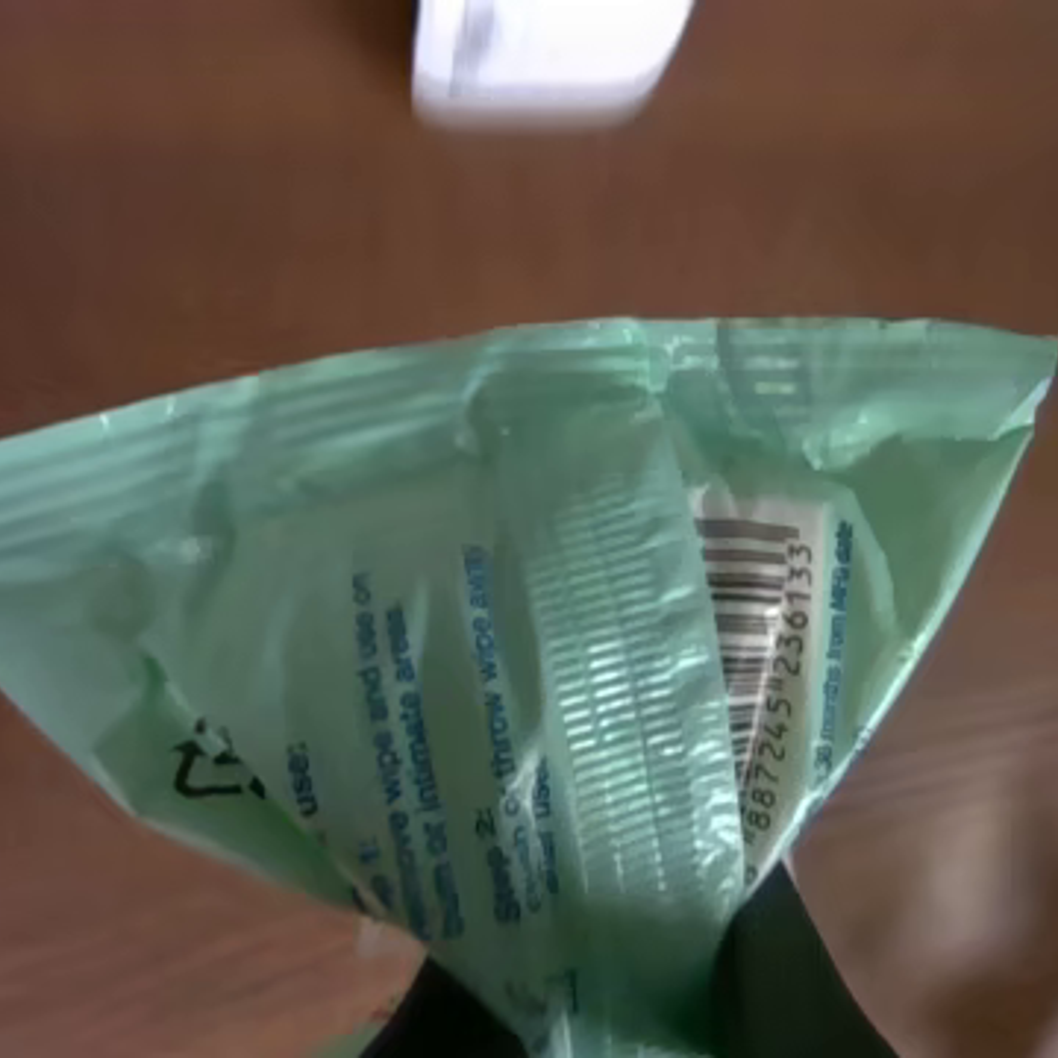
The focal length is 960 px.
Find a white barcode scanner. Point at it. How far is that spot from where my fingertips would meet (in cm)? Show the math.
Where the fingertips would meet: pixel (629, 870), depth ≈ 9.5 cm
White barcode scanner: pixel (527, 63), depth ≈ 32.0 cm
Forward = object depth − fingertip depth = 32.0 − 9.5 = 22.5 cm
Right of the fingertips ≈ -3.7 cm
Down from the fingertips ≈ -19.2 cm
Distance = √(forward² + right² + down²) = √(22.5² + (-3.7)² + (-19.2)²) = 29.8 cm
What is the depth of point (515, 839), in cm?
7.2
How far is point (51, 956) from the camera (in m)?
0.28
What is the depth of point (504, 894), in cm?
7.1
